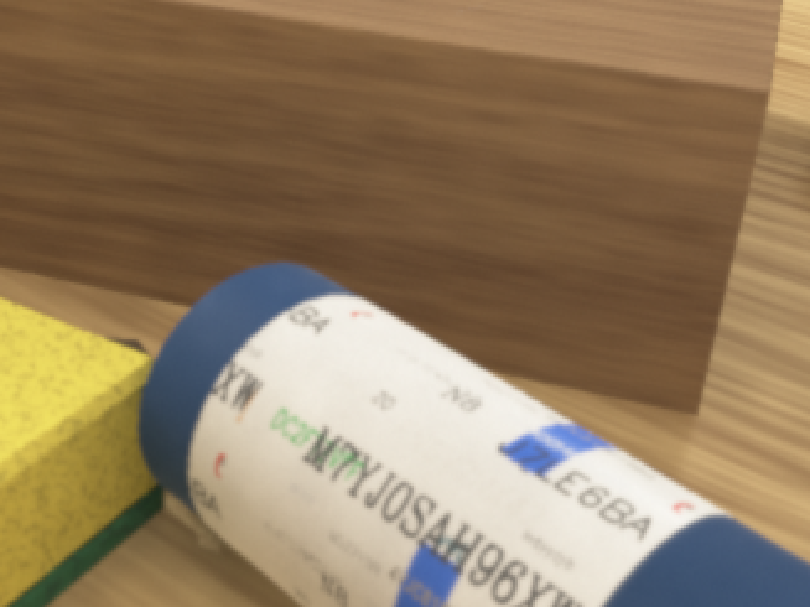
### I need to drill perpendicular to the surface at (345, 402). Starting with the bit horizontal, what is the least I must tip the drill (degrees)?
approximately 62 deg

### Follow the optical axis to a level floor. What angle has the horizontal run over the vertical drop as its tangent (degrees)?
approximately 60 deg

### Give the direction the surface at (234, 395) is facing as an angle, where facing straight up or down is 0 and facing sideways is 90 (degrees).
approximately 50 deg

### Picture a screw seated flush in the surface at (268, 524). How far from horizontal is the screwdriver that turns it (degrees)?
approximately 5 deg

